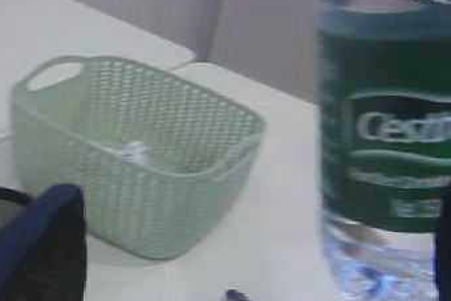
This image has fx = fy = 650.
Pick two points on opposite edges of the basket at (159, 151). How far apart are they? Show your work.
True span: about 21.5 cm
Edges: (12, 92), (231, 202)
Span in the image = sqrt((231 - 12)^2 + (202 - 92)^2) = 245 px
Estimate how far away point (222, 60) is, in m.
2.057
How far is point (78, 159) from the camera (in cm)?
51.5
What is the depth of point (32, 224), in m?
0.100
